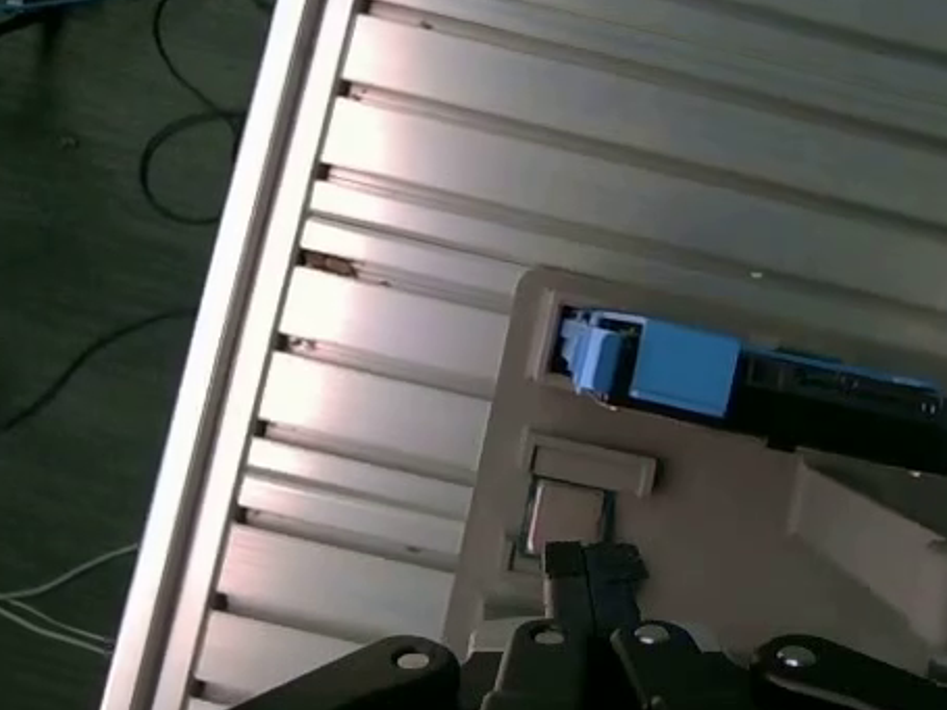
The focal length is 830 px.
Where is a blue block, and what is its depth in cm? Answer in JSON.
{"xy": [687, 367], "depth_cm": 22.0}
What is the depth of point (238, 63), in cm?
121.6
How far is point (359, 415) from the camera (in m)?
0.375
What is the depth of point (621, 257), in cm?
38.1
